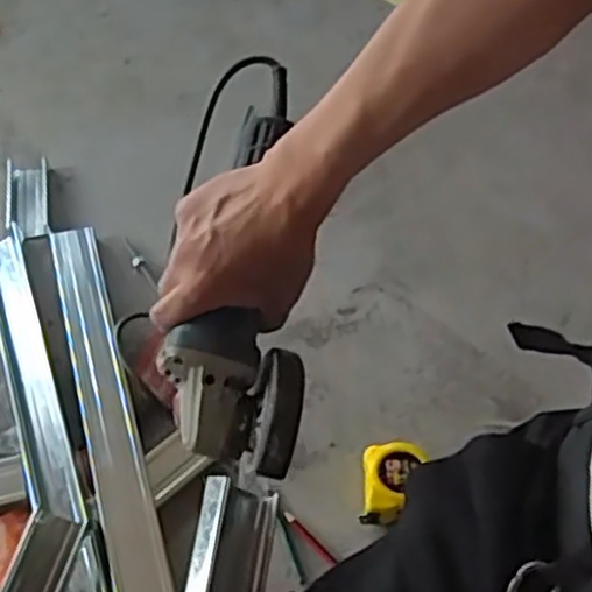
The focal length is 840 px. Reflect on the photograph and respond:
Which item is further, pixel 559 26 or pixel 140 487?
pixel 140 487

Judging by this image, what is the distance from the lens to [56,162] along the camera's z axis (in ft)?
3.42

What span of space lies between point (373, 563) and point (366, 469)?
0.888ft

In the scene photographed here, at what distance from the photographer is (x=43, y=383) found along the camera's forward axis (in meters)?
0.85

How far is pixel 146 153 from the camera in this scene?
1.05 m

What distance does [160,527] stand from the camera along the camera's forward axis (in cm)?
75.1

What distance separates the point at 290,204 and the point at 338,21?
755 mm

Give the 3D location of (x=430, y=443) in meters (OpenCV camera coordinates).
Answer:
(0.132, 0.146, 0.827)

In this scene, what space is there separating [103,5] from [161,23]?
0.356 ft

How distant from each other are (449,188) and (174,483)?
53.5 cm

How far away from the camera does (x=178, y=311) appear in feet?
1.89

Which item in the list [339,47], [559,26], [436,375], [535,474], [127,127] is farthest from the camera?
[339,47]

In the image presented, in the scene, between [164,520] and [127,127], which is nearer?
[164,520]

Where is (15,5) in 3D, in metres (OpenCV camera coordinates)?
(-0.411, -0.425, 1.242)

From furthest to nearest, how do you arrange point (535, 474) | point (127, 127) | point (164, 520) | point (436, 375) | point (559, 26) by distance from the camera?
point (127, 127) > point (436, 375) > point (164, 520) > point (559, 26) > point (535, 474)

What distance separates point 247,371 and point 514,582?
0.23 metres

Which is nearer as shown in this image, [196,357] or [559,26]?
[559,26]

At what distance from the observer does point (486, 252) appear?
0.99m

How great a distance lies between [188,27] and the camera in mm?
1208

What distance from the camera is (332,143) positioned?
1.757 feet

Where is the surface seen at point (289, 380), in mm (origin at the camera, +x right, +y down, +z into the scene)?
(-4, 57, 566)

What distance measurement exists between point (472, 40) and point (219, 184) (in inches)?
7.45

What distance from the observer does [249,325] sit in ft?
1.94
